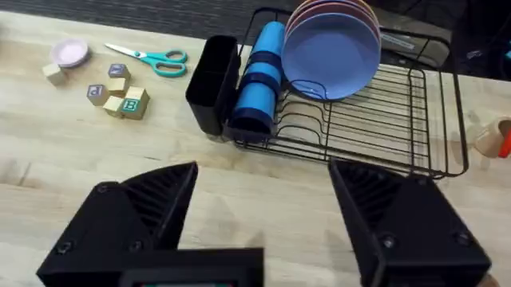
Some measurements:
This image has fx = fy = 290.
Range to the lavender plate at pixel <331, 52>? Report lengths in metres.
That's 0.539 metres.

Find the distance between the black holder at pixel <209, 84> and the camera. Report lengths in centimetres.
Somewhere near 51.9 centimetres.

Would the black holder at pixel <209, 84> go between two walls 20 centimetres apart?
yep

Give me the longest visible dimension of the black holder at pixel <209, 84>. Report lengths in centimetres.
I'd guess 17.3 centimetres.

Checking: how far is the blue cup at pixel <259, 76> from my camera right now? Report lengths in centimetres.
Roughly 52.6 centimetres.

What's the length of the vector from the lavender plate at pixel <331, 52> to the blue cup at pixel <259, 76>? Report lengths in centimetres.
~14.1 centimetres

